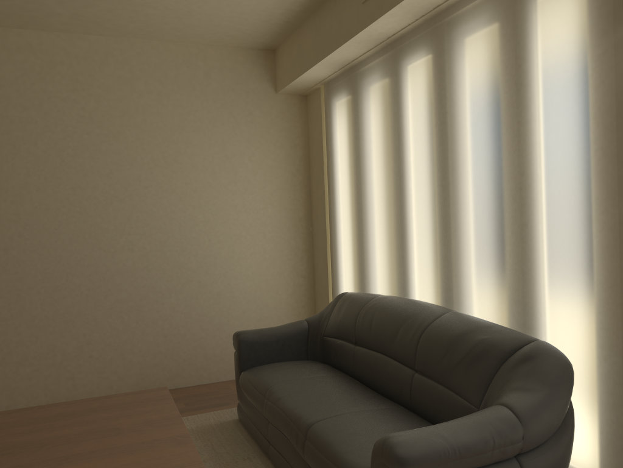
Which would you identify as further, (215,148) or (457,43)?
(215,148)

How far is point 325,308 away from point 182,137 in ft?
6.50

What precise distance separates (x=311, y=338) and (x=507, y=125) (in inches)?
80.6

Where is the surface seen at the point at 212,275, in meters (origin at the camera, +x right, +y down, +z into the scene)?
(-0.88, 0.37, 4.82)

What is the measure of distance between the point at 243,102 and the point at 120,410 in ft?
9.88

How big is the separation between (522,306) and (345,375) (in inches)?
47.6

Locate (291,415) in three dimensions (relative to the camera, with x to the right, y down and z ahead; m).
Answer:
(-0.10, 0.93, 2.76)

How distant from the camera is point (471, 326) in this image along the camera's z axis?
256 centimetres

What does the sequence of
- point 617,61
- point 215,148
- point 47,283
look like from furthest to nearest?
point 215,148 > point 47,283 > point 617,61

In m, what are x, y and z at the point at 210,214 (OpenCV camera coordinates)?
(-0.90, -0.18, 4.80)

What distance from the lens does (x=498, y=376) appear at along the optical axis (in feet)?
7.49

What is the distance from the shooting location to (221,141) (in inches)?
190

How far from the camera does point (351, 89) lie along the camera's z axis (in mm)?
4217

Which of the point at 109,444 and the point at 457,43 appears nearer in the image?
the point at 109,444

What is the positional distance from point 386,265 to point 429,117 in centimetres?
111

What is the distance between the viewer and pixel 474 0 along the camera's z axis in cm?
285

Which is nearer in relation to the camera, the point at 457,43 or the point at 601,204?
the point at 601,204

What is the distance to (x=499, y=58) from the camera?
2.70 m

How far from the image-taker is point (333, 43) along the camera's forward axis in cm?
382

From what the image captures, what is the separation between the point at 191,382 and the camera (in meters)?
4.75

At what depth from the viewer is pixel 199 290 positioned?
4.77 metres

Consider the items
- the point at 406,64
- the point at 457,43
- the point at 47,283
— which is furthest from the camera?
the point at 47,283

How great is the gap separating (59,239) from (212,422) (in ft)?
6.29
